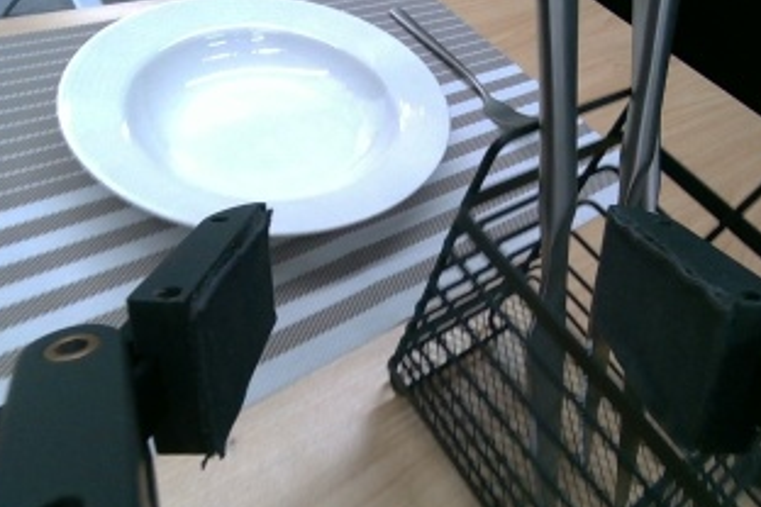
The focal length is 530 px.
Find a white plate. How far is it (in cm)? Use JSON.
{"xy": [242, 98], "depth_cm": 33.4}
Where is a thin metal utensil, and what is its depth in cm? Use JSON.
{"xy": [503, 115], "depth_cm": 38.6}
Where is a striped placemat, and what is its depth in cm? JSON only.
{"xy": [23, 252], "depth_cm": 25.0}
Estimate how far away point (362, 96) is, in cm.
34.8
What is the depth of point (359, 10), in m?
0.442
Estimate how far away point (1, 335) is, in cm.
22.4
